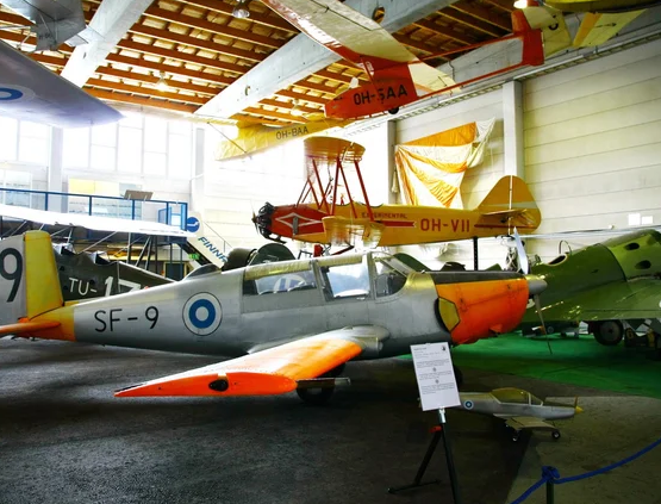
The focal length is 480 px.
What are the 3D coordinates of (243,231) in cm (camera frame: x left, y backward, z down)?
(428, -2376, -100)

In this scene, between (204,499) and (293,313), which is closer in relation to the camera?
(204,499)

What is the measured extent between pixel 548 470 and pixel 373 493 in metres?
1.18

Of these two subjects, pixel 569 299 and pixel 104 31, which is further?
pixel 104 31

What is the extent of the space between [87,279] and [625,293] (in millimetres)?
9579

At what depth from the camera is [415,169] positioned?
55.1 feet

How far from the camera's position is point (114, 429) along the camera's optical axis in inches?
174

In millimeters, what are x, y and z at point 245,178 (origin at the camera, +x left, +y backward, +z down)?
(4280, -24423, -3739)

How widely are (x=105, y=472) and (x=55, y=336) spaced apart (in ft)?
10.8

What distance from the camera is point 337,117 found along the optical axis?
36.0ft

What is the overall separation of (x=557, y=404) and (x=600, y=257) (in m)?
5.39

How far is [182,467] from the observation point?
3513 mm

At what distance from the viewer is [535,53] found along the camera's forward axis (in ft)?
31.5

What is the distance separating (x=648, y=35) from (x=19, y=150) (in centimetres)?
2350

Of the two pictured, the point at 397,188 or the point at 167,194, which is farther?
the point at 167,194

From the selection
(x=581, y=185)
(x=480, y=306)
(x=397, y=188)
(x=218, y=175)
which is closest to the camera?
(x=480, y=306)

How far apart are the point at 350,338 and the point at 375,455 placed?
1315mm

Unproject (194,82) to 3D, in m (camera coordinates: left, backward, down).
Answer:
(4.47, -15.87, -5.57)

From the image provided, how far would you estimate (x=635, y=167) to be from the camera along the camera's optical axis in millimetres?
11737

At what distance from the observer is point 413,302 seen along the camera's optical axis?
215 inches

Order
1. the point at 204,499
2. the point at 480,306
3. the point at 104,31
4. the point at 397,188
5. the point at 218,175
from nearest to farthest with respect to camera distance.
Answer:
the point at 204,499 < the point at 480,306 < the point at 104,31 < the point at 397,188 < the point at 218,175

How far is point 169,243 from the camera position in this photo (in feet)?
50.7

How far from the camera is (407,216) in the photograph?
37.9ft
